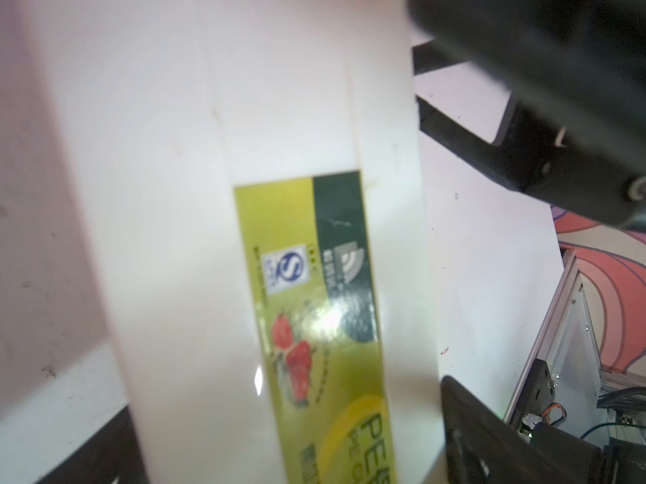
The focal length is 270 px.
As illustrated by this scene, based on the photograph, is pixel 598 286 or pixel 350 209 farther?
pixel 598 286

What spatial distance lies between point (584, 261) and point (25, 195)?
0.679 m

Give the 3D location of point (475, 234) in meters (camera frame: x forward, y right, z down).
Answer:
(0.296, 0.156, -0.008)

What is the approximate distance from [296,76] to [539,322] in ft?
1.571

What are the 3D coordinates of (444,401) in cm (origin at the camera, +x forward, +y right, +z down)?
(8.7, 3.7, 4.6)

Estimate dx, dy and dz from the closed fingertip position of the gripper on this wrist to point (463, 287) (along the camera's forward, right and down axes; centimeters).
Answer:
(18.7, 14.6, -0.7)

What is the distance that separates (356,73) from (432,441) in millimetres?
95

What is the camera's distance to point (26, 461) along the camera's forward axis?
0.307 feet

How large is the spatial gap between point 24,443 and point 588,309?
741 millimetres

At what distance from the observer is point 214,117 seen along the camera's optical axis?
1.87 inches

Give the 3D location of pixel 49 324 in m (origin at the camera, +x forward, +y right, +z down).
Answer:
(0.097, -0.107, 0.030)

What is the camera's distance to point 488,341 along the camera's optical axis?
31.4 centimetres

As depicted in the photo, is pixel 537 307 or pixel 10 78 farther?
pixel 537 307

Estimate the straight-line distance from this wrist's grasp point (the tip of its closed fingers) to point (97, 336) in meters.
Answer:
0.088

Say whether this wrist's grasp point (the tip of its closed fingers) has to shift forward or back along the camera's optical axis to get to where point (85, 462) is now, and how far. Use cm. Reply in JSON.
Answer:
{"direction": "back", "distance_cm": 3.9}

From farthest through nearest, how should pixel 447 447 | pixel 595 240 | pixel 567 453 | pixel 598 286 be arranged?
1. pixel 598 286
2. pixel 595 240
3. pixel 567 453
4. pixel 447 447

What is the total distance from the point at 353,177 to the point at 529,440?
0.404 m

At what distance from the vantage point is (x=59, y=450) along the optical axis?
0.099 metres

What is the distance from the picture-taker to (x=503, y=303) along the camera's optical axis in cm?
33.6

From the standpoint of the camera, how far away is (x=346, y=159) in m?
0.061

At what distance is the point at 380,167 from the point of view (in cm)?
6.6

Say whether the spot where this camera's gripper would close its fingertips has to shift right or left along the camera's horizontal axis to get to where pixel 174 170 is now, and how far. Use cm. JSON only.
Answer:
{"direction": "left", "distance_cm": 1.8}

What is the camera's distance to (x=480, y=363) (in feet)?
0.995

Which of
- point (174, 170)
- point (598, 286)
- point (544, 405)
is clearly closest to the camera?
point (174, 170)

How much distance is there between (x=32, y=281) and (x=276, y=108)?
0.116 m

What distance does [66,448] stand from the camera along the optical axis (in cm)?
10.1

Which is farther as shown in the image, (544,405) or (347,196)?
(544,405)
